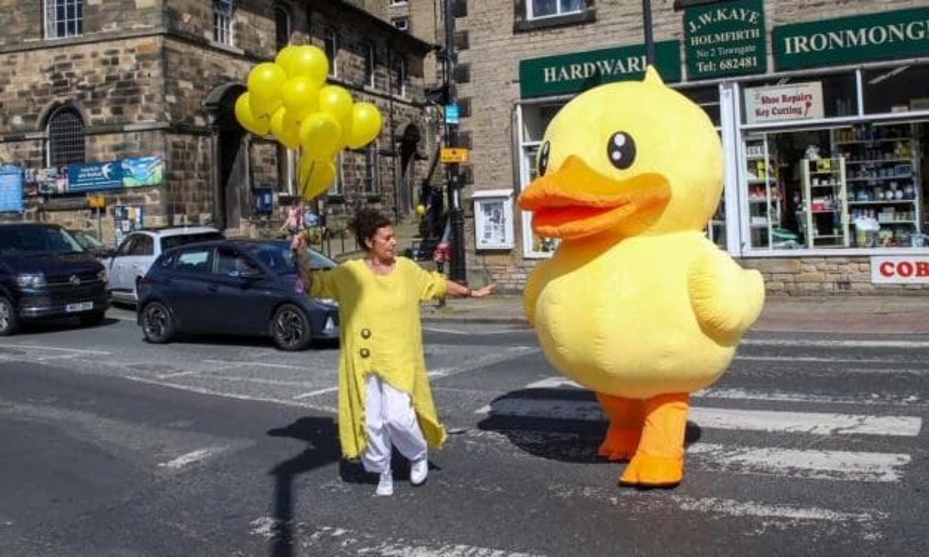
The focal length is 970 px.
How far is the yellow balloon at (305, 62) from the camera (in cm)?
641.0
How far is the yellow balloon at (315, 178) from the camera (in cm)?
596.5
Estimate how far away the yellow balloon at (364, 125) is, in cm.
668.4
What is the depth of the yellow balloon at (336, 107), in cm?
625.0
